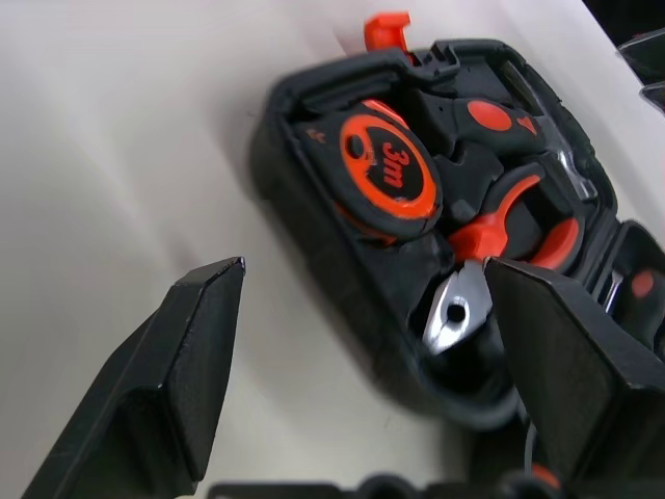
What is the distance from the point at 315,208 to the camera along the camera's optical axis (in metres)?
0.135

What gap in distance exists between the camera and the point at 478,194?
0.181m

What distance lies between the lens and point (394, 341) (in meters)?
0.134

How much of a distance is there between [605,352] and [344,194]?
8.8 cm

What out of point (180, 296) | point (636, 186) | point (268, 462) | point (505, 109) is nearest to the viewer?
point (180, 296)

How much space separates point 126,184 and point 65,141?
0.065 ft

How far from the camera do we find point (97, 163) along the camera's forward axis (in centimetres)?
11.9

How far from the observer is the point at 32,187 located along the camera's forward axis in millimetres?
108

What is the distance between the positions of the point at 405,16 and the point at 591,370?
0.631 feet

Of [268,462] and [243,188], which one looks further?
[243,188]

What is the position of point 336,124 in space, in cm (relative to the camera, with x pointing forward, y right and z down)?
(14.7, 0.2, -4.6)

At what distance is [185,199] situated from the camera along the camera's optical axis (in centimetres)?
12.8

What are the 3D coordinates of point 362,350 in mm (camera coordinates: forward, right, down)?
(142, 11, 34)

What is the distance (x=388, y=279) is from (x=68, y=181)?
0.326 ft

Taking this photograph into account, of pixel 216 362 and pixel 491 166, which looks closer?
pixel 216 362

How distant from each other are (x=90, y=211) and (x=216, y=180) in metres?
0.038

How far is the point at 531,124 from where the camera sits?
0.767 ft

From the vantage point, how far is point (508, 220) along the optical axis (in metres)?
0.193

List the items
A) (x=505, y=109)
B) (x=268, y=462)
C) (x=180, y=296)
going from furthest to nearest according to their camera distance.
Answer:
(x=505, y=109) > (x=268, y=462) > (x=180, y=296)

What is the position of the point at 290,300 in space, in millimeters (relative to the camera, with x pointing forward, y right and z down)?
(133, -13, 16)

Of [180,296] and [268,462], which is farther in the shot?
[268,462]

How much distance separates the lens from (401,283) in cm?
14.1

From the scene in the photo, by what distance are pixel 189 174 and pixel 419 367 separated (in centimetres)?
9.6
